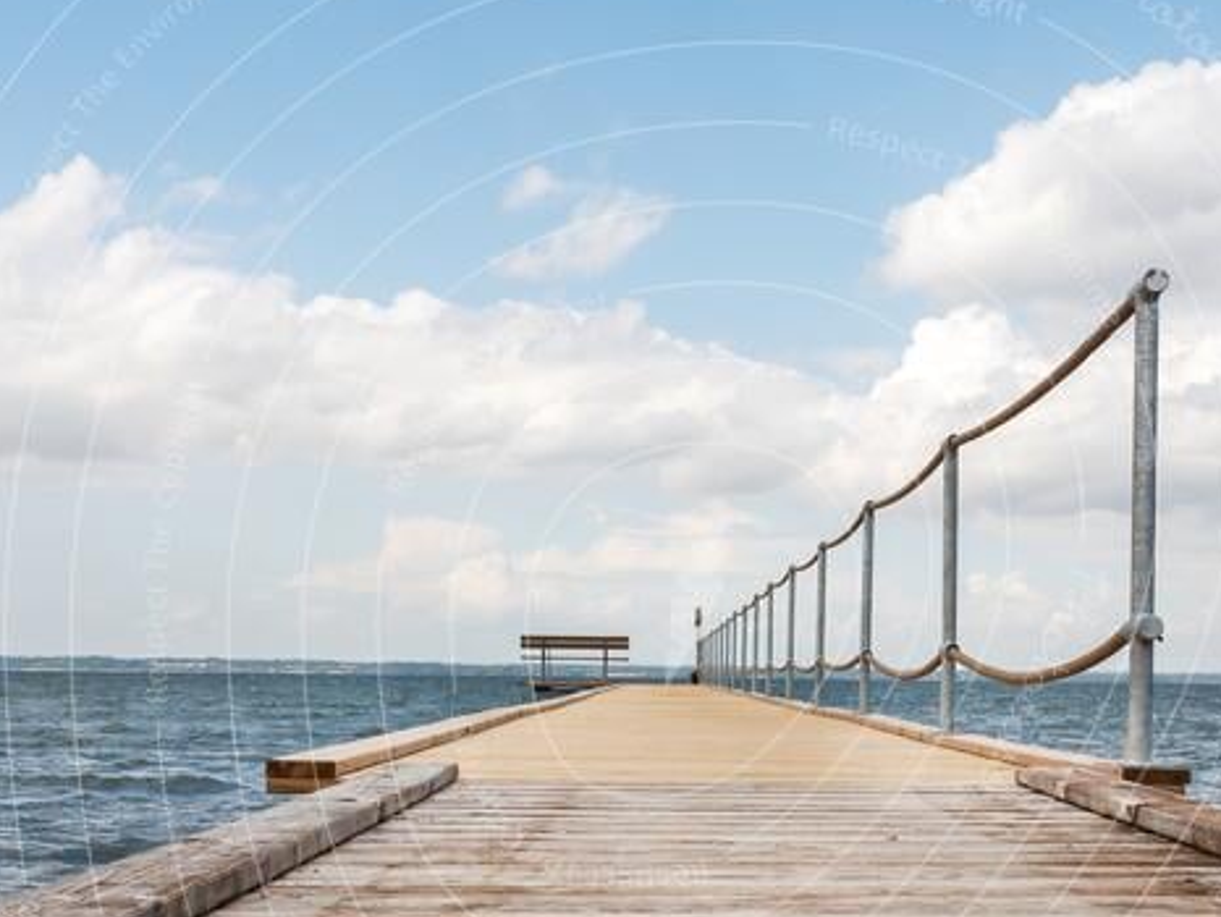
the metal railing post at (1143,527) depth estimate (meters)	4.177
